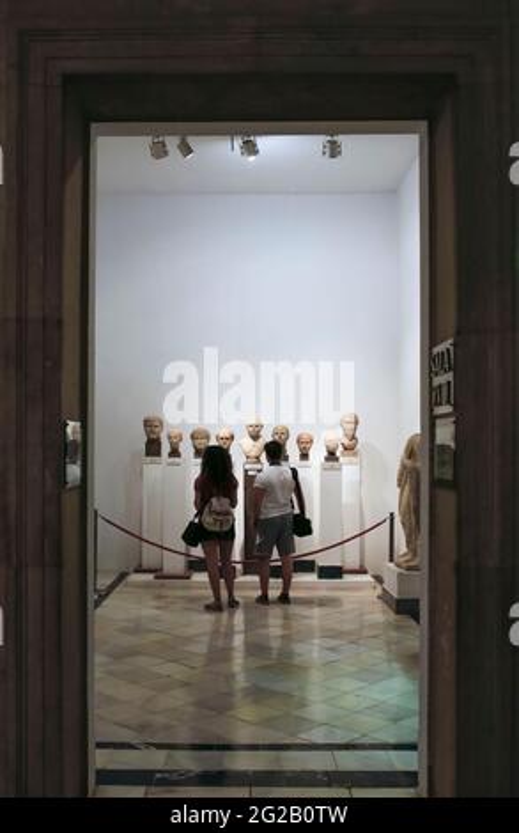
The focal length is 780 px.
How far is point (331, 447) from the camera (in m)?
10.129
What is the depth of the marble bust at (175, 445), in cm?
1028.1
